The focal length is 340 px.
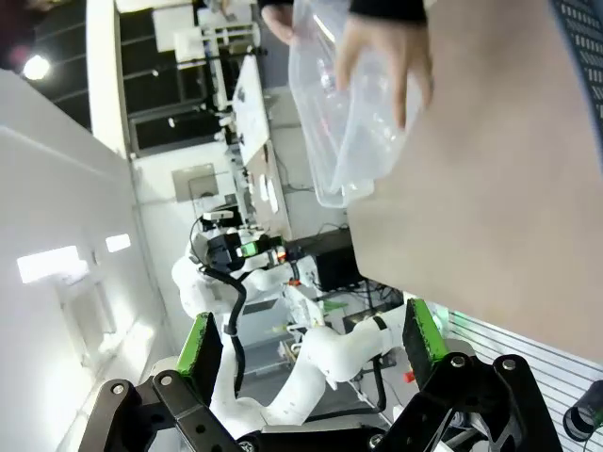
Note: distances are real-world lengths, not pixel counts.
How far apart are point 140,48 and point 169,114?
3.730 feet

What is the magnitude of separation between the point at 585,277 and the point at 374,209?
629mm

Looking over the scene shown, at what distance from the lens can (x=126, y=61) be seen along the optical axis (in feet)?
13.103

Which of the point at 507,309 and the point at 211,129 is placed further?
the point at 211,129

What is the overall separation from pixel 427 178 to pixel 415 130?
0.104 m

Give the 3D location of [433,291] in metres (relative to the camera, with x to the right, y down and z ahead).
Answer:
(0.286, 0.132, 0.722)

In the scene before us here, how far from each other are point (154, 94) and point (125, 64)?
2.219ft

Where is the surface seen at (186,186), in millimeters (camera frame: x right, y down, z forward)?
(-1662, -633, 4522)

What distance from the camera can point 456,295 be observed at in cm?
64.7

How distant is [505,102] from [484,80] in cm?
5.4

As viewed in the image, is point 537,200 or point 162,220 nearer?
point 537,200

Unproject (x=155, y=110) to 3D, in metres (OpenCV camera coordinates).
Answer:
(-2.088, -1.698, 4.245)

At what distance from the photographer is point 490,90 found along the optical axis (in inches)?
17.76

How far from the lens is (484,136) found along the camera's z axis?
49.1 cm

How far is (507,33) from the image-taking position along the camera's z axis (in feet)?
1.246

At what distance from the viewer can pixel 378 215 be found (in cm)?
92.0

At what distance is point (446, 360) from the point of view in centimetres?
10.2

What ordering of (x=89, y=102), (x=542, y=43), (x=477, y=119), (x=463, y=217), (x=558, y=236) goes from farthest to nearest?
(x=89, y=102) → (x=463, y=217) → (x=477, y=119) → (x=558, y=236) → (x=542, y=43)

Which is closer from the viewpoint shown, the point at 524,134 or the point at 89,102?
the point at 524,134

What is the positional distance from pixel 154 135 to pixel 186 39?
144.8 centimetres

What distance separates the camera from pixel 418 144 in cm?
67.0

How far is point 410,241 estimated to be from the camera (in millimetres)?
787

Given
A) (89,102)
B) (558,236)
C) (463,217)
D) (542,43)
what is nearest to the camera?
(542,43)
